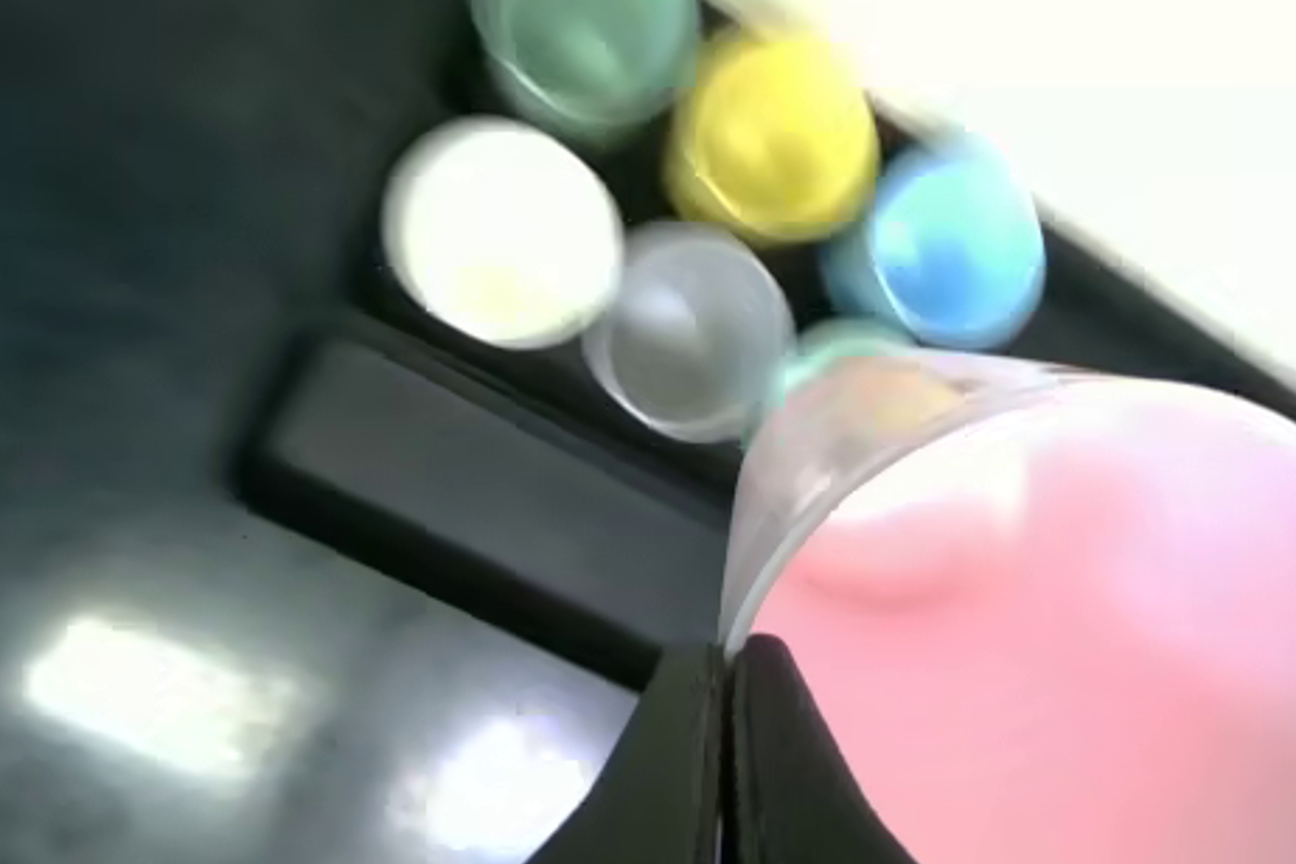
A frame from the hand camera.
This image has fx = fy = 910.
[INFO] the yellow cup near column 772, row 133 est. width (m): 0.082
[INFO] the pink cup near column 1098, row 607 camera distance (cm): 14.9
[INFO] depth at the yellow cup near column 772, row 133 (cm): 35.5
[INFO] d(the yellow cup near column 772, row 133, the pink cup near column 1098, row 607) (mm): 252
